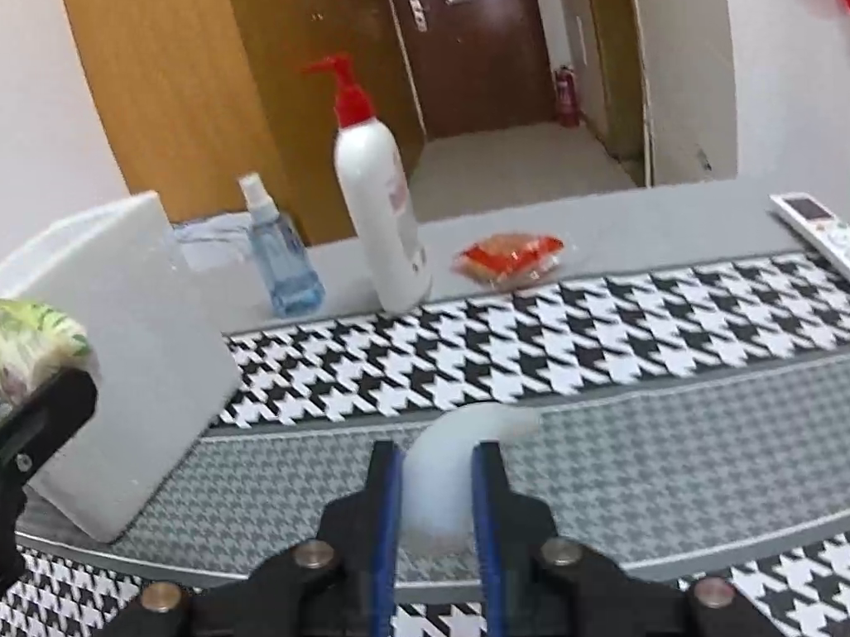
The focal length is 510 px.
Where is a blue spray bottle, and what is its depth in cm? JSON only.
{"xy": [280, 258], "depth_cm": 41.5}
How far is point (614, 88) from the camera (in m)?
2.429
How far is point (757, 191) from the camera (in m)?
0.439
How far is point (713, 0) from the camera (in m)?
0.973
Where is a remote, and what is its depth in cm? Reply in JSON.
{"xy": [847, 251], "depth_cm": 29.3}
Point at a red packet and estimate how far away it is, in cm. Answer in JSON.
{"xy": [508, 258], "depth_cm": 38.9}
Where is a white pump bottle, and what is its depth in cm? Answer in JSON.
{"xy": [381, 208], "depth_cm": 35.0}
